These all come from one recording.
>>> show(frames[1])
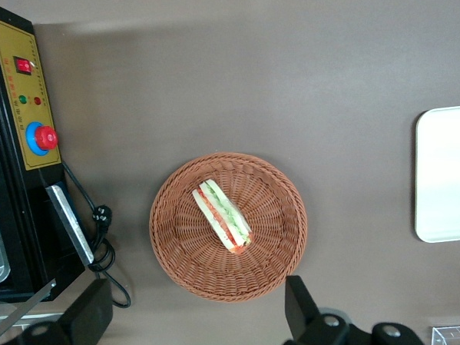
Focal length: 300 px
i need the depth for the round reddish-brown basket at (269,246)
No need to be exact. around 588 millimeters
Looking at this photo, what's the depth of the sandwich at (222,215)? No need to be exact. around 502 millimeters
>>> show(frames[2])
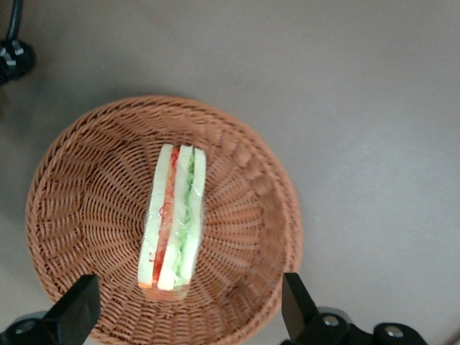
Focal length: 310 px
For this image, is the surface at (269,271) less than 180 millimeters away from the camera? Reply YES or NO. NO
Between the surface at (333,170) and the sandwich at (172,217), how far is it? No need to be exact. around 192 millimeters
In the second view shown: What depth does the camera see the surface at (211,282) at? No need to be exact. around 374 millimeters
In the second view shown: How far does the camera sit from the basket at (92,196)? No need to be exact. around 366 millimeters
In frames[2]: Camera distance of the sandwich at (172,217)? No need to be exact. around 283 millimeters
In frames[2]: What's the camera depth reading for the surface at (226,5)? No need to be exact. around 338 millimeters
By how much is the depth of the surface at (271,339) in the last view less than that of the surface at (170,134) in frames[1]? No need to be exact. 176 millimeters
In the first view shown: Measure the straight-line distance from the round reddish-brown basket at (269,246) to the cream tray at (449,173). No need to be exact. around 373 millimeters
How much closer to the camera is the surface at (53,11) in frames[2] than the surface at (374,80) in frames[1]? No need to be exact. 193 millimeters
